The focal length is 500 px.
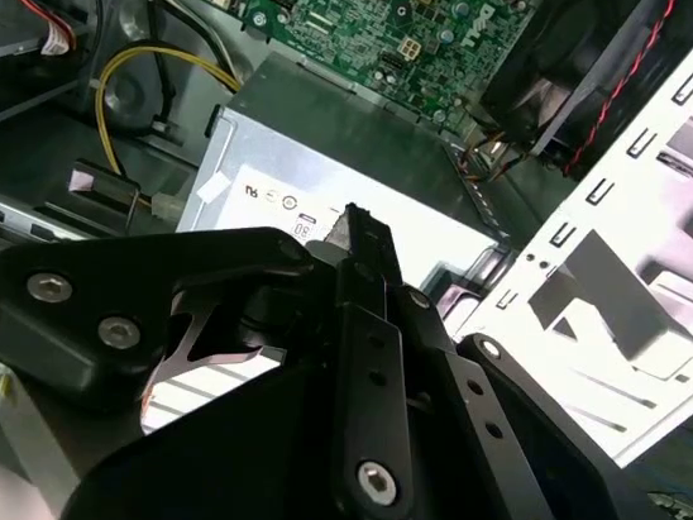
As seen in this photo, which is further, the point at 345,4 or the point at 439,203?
the point at 345,4

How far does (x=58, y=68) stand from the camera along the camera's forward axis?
30.0 cm

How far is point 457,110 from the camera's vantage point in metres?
0.341

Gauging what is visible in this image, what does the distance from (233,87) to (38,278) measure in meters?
0.267

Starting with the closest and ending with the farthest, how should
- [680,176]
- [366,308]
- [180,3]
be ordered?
[366,308]
[180,3]
[680,176]

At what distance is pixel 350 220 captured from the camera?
151 millimetres

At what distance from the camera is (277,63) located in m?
0.311

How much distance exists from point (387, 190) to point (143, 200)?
0.496ft

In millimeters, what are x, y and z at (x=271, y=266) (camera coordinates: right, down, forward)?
(-16, 1, 108)

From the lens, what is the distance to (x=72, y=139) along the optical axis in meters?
0.308

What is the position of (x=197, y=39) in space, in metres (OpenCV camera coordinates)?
(-0.097, -0.143, 0.323)

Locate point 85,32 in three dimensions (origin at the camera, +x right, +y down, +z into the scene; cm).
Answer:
(-16.5, -14.4, 31.0)

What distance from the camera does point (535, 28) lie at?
0.259 m

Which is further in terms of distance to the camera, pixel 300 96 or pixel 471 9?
pixel 471 9

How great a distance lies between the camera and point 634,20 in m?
0.182

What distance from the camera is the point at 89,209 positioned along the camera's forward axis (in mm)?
224

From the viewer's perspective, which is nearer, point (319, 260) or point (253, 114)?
point (319, 260)

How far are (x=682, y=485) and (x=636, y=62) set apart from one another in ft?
7.217

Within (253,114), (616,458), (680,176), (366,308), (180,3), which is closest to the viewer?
(366,308)

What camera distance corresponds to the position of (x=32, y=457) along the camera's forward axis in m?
0.069

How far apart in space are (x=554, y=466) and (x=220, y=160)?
16.8cm

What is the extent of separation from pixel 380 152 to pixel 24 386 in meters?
0.211

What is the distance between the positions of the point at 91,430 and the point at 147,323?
0.056 ft
